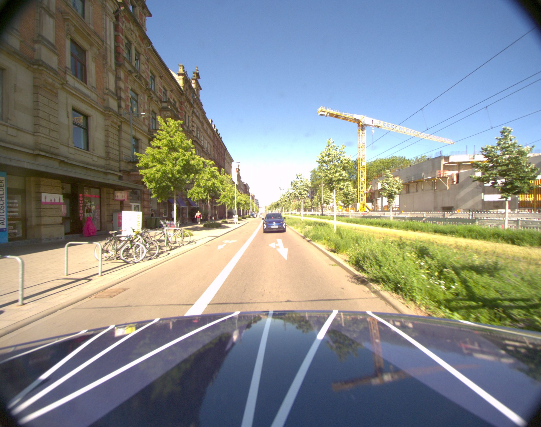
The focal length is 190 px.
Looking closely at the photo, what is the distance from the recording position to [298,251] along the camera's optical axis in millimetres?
8163

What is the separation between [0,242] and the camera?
7.68 m

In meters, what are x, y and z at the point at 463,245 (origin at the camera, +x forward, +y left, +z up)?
(8.89, -9.00, -1.41)

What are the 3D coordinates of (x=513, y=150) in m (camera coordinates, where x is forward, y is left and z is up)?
(11.17, -14.23, 3.81)

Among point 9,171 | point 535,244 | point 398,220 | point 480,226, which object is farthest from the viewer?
point 398,220

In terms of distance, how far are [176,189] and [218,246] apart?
18.4 ft

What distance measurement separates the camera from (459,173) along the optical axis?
2919 cm

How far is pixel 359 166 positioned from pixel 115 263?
80.9 metres

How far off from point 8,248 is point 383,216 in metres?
29.8

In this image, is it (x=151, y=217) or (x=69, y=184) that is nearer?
(x=69, y=184)

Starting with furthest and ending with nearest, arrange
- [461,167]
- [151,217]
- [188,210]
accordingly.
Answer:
[461,167] > [188,210] > [151,217]

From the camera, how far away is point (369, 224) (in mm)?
22217

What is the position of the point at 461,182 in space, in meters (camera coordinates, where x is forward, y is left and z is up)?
(28.76, -28.80, 4.96)

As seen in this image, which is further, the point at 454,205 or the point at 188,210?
the point at 454,205

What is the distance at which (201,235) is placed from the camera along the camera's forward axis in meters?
14.0

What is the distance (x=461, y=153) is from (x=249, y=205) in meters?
48.2

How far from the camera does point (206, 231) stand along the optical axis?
16256mm

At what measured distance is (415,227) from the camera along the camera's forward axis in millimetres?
15441

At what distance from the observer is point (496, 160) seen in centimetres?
1142

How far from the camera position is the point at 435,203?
110ft

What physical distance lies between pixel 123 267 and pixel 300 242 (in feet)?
24.8

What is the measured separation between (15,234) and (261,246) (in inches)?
433

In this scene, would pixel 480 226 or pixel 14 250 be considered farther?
pixel 480 226
